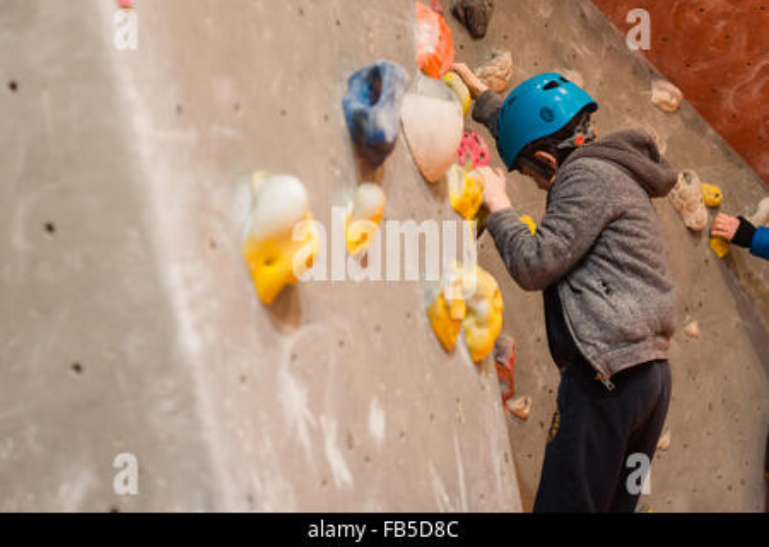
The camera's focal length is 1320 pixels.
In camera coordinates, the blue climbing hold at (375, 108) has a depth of 2.75 m.
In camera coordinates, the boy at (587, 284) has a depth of 3.16 m.
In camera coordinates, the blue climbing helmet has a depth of 3.28 m.
